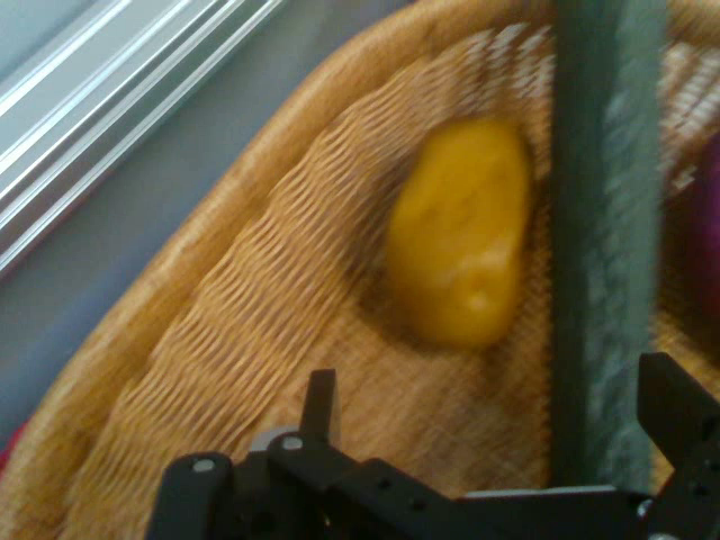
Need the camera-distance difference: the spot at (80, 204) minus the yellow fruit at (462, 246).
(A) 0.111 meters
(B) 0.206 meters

(B)

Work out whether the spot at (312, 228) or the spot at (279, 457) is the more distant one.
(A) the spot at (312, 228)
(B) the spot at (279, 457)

(A)

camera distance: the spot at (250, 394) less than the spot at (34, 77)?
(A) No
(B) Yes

(B)

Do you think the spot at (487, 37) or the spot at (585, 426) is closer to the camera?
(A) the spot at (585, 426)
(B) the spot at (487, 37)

(A)

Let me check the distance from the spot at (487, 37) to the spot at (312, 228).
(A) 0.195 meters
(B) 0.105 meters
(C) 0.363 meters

(B)

